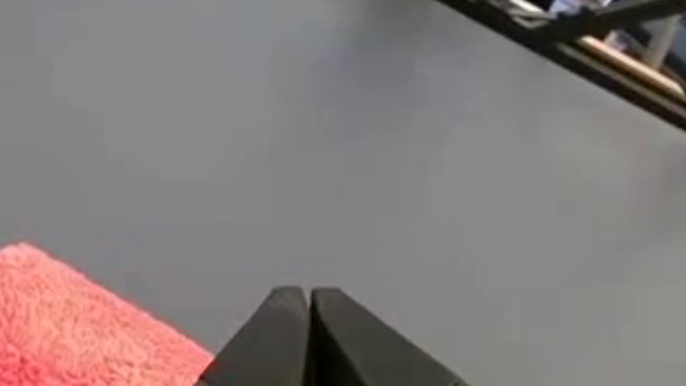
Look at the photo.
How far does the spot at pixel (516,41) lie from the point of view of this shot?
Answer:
27.9 in
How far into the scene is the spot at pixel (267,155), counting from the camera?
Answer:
15.5 in
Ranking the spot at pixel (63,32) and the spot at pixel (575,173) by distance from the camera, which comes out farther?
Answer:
the spot at pixel (575,173)
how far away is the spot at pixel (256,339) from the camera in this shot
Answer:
3.4 in
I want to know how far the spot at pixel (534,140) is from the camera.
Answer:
22.4 in
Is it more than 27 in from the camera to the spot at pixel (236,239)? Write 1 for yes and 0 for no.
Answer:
0
